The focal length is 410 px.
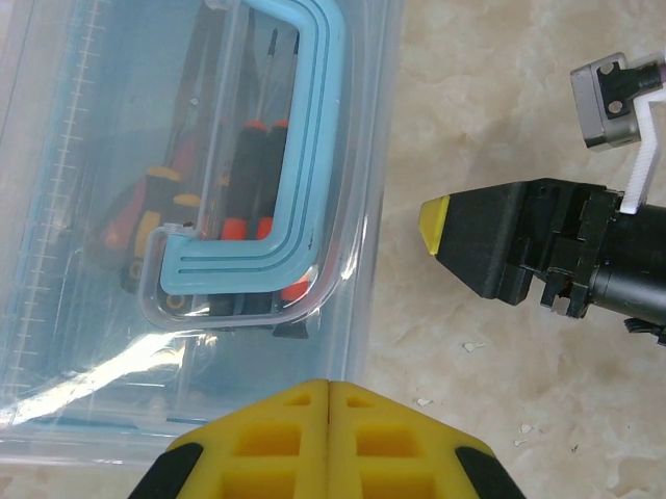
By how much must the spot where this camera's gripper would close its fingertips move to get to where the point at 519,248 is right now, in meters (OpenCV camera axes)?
(0.093, -0.036, 0.103)

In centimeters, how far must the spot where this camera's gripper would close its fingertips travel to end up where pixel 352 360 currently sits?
18.3

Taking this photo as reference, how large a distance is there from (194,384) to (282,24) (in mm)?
249

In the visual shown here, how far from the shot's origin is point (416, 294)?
0.29m

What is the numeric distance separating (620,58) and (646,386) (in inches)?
10.16

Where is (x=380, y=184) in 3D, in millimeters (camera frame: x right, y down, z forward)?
(38, -48, 290)

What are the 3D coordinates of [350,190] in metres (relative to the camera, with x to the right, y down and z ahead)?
(0.017, -0.043, 0.283)

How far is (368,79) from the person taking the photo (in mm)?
295

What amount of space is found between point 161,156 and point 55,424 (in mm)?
172

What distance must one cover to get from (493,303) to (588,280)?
0.12 m

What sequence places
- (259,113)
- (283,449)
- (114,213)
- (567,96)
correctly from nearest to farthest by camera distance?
(283,449), (114,213), (259,113), (567,96)

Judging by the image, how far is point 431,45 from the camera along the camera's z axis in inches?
12.22

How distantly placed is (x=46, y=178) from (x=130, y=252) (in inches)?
2.64

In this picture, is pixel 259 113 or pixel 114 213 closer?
pixel 114 213

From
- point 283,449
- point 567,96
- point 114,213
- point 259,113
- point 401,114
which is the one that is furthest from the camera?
point 567,96

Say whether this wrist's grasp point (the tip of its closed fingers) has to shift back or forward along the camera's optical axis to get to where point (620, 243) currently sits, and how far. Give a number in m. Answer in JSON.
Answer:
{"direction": "forward", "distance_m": 0.088}

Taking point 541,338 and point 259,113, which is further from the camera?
point 541,338

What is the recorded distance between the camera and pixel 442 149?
30.3 cm

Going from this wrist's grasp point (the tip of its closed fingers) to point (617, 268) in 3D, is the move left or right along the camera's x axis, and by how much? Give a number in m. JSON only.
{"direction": "right", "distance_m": 0.130}

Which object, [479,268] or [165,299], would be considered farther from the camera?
[165,299]

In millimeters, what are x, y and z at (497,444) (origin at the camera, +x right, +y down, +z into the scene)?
(121, 135, 285)

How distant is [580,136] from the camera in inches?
12.94

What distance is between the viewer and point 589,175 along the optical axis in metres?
0.33

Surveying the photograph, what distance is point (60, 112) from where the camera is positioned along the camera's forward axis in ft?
0.83

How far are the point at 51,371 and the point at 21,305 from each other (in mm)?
43

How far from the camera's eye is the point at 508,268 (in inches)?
7.85

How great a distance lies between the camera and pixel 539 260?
193 mm
